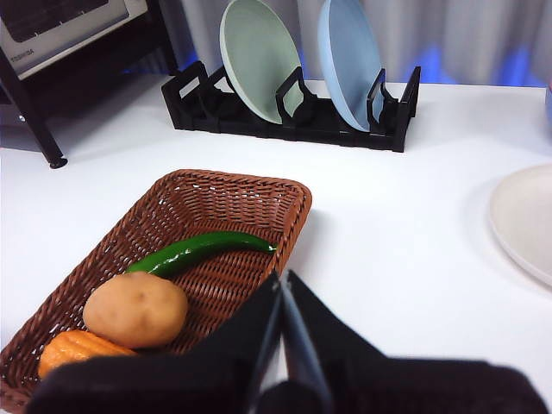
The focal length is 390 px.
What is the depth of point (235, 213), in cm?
47.2
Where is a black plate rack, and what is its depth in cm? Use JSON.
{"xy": [211, 109], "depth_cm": 69.3}
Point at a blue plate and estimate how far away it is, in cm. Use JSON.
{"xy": [349, 53], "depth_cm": 59.5}
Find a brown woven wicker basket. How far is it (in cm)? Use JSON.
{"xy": [191, 203], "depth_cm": 48.5}
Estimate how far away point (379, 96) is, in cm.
61.8
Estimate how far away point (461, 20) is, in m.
0.67
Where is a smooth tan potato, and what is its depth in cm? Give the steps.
Position in the image: (139, 310)
Opposite edges: (92, 293), (181, 326)
Apparent size = sqrt((181 - 92)**2 + (326 - 293)**2) = 95 px
Physical size ~ 8.2 cm
Depth = focal length * physical size / apparent size = 390 * 8.2 / 95 = 33.7 cm
